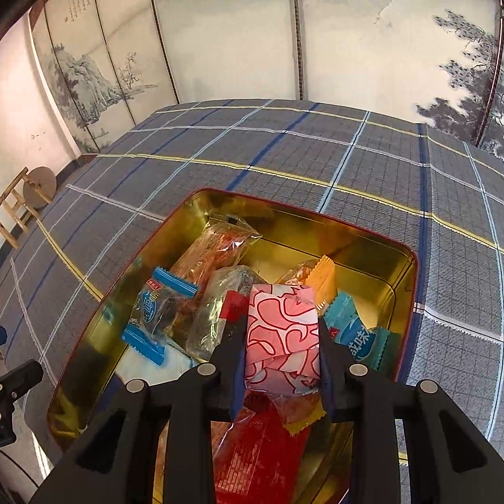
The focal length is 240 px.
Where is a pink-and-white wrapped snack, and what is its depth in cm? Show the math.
Location: (282, 333)
Endpoints: (246, 338), (318, 341)
Size in pixels = √((318 − 246)² + (341 − 338)²) = 72 px
Actual size ≈ 3.0 cm
Depth = focal length × actual size / size in pixels = 240 × 3.0 / 72 = 10.0 cm
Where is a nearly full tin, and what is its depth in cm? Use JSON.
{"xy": [357, 233], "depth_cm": 14.8}
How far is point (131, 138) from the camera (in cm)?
42.6
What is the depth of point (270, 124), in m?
0.355
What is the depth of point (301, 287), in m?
0.110
